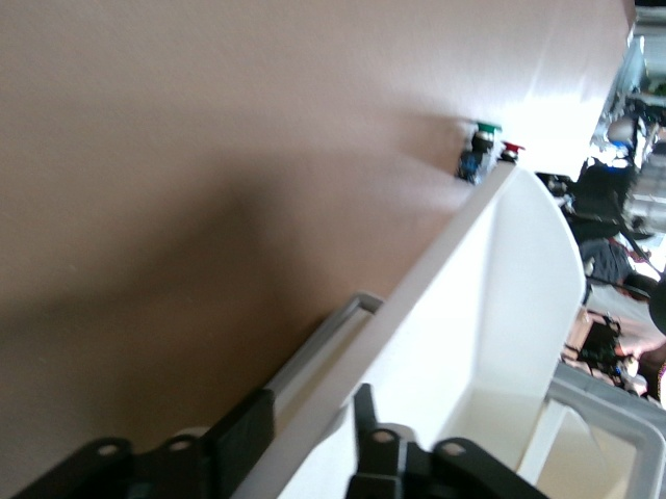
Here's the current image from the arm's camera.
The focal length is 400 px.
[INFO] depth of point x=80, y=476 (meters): 0.10
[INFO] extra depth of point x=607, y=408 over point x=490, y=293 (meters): 0.04
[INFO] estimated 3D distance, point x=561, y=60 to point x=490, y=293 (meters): 0.66
